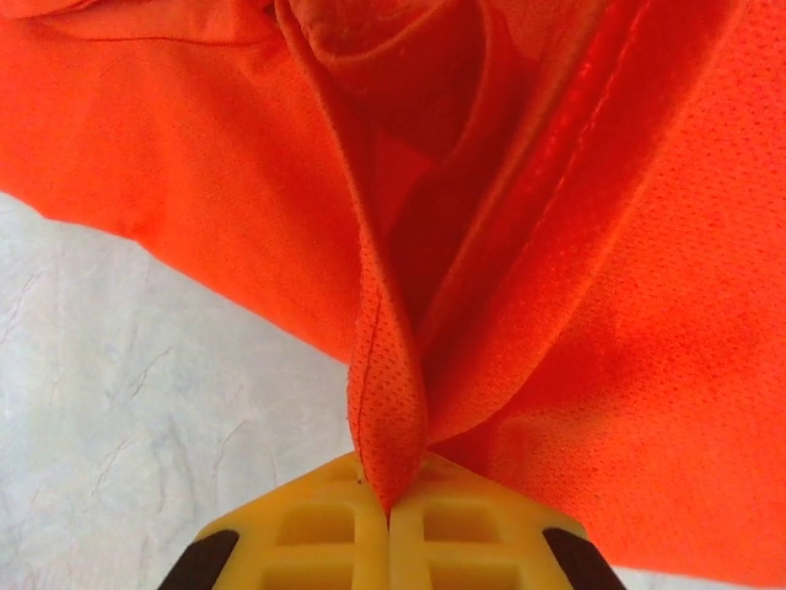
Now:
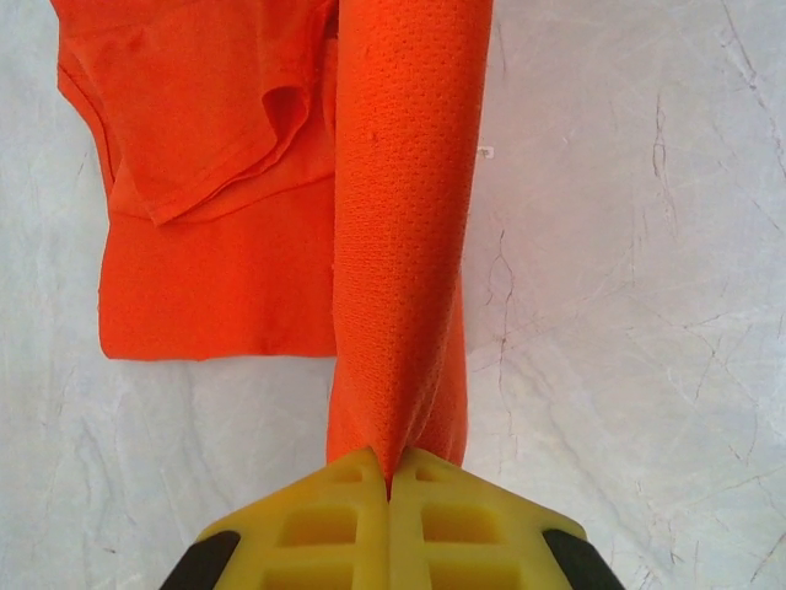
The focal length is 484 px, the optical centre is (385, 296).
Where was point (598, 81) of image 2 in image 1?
out of view
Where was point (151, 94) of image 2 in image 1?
out of view
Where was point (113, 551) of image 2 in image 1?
hidden
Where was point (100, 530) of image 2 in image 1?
[169, 544]
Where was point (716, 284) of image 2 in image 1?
out of view
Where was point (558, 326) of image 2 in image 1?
out of view
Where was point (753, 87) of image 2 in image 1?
out of view
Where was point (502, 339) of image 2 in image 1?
out of view
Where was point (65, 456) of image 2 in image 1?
[135, 445]
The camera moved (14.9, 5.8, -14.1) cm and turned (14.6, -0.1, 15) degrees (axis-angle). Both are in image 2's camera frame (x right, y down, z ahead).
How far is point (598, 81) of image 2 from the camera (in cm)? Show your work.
Match in image 1: out of view, so can't triangulate
Depth by eye ≈ 20.0 cm
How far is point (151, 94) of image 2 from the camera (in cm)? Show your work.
Match in image 1: out of view, so can't triangulate
Depth by eye ≈ 29.3 cm
